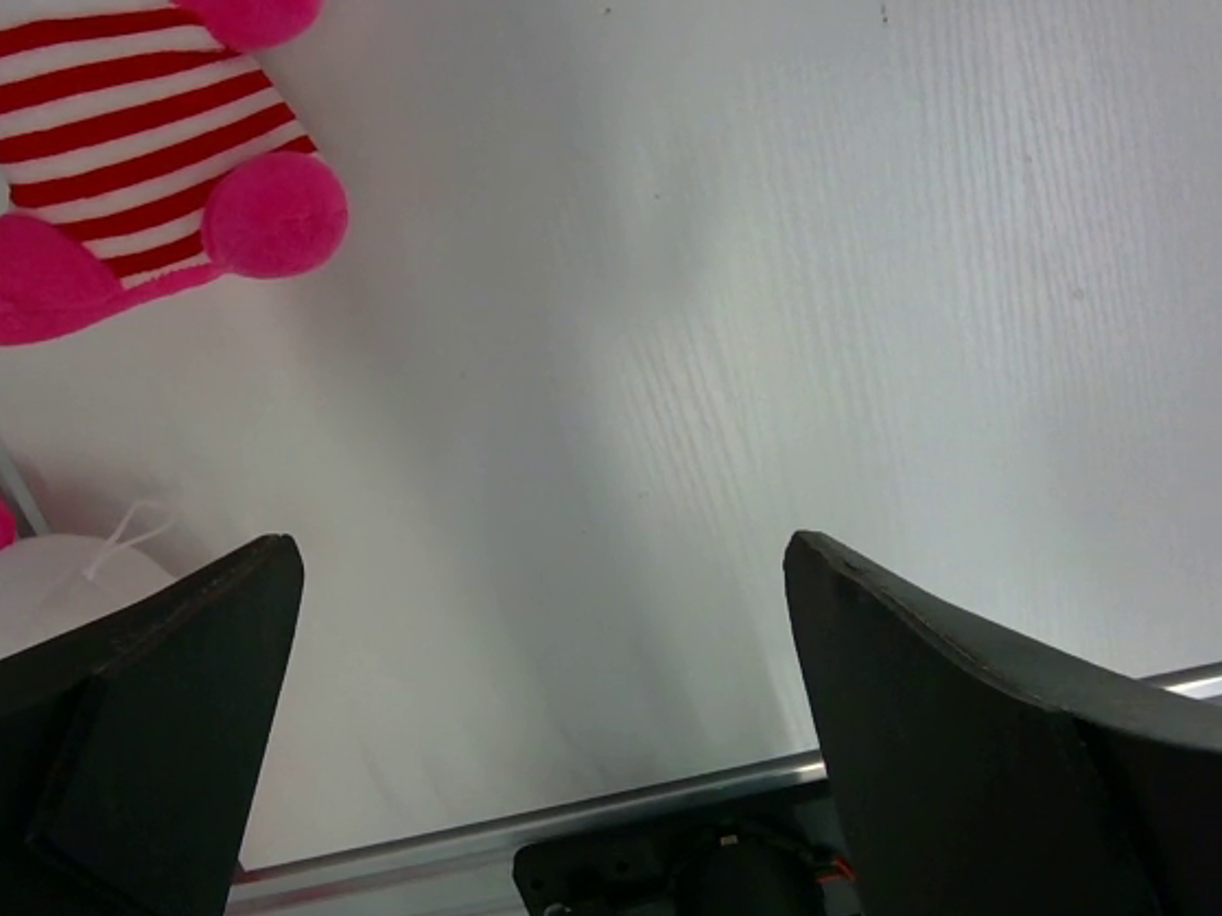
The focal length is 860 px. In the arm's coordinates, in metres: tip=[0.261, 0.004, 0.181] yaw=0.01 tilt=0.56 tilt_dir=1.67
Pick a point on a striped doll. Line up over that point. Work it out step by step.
Striped doll: pixel (132, 151)
Going straight down, the gripper lands at: (572, 357)
Error right in the picture ~ -0.116 m
Error up in the picture ~ 0.072 m
Picture right, in the arm's axes = (cos(yaw), sin(yaw)) = (cos(0.01), sin(0.01)) = (1.000, 0.010)
Picture up, in the arm's axes = (-sin(yaw), cos(yaw)) = (-0.010, 1.000)
Move = error right * picture right + error up * picture up = -0.116 * (1.000, 0.010) + 0.072 * (-0.010, 1.000) = (-0.117, 0.071) m
Goal = tip + move = (0.261, 0.004) + (-0.117, 0.071) = (0.144, 0.075) m
Distance to move = sqrt((-0.117)**2 + 0.071**2) = 0.137 m
Lined up already (within 0.02 m)? 0.137 >= 0.02, so no
